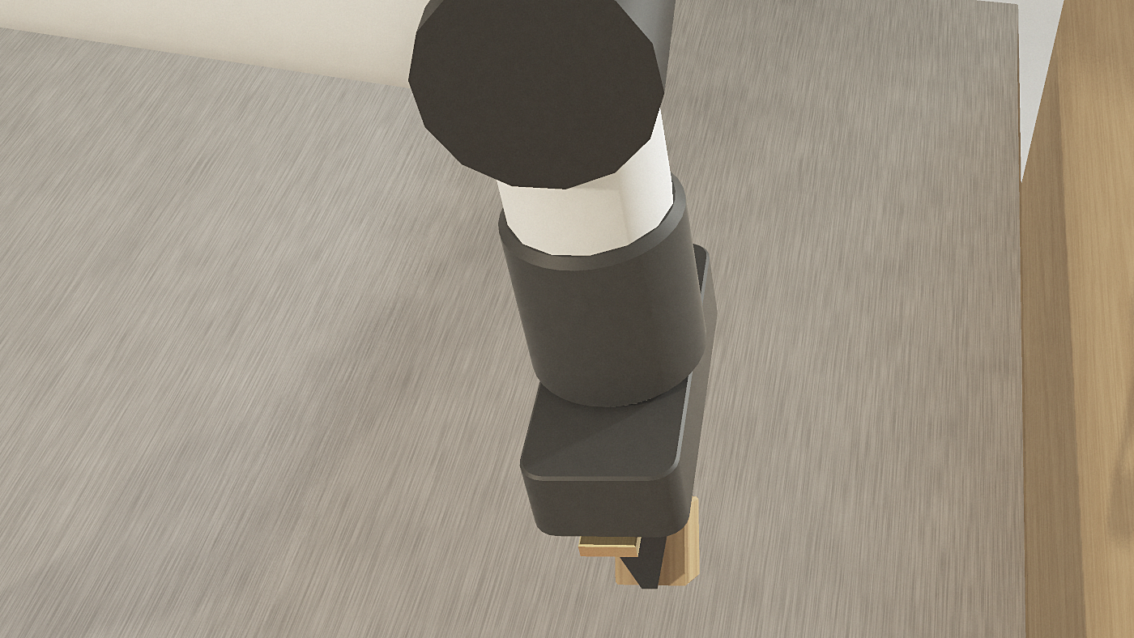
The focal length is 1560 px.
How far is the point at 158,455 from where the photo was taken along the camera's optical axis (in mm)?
961

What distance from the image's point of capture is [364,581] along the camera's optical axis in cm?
88.6

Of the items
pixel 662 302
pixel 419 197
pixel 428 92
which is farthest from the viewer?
pixel 419 197

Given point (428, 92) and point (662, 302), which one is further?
point (662, 302)

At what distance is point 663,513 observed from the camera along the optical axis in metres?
0.51

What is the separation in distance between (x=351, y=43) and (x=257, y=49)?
2.9cm

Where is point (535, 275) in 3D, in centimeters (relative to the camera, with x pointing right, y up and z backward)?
(-1.0, 1.4, -49.7)

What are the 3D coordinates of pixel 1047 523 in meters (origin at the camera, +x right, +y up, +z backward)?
(0.331, -0.141, -1.079)

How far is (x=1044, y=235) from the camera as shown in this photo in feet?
4.21

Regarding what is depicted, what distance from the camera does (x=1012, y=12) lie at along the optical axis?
134.4 centimetres

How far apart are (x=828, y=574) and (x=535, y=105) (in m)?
0.52

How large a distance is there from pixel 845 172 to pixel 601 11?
0.78 meters

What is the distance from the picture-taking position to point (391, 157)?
119.2 centimetres

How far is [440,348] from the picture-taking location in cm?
103.1

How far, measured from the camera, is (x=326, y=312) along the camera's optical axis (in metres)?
1.06

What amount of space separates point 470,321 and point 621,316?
556 millimetres

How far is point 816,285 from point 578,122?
25.87 inches

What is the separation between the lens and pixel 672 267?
502mm

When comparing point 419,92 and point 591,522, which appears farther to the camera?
point 591,522

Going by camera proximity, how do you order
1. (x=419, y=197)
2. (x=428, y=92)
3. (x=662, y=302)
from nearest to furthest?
(x=428, y=92), (x=662, y=302), (x=419, y=197)

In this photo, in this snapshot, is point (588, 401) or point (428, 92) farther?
point (588, 401)

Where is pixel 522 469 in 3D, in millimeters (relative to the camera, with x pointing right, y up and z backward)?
(-15, -50, -516)

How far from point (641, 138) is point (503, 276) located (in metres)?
0.65
